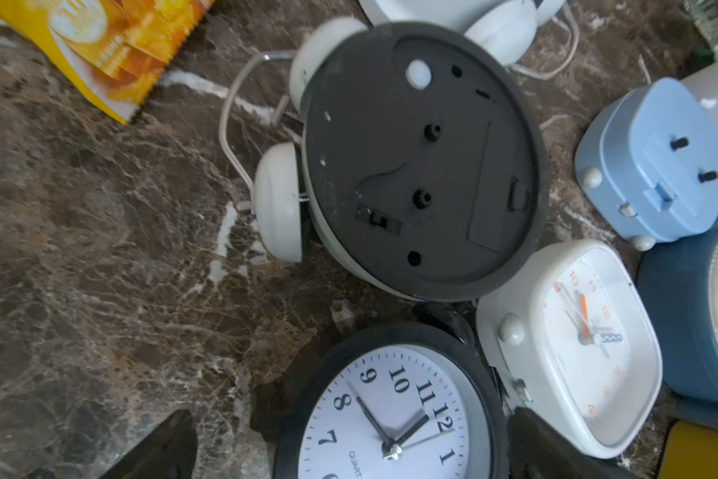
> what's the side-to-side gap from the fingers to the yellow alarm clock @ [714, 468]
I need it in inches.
It comes to 8.8in right.
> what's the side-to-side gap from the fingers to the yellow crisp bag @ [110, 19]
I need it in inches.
It comes to 4.0in left.
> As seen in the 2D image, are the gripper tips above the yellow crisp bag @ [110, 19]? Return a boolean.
False.
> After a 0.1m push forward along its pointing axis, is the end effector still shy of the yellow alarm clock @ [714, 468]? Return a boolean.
false
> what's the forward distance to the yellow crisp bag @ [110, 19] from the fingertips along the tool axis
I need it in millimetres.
Around 100mm forward.
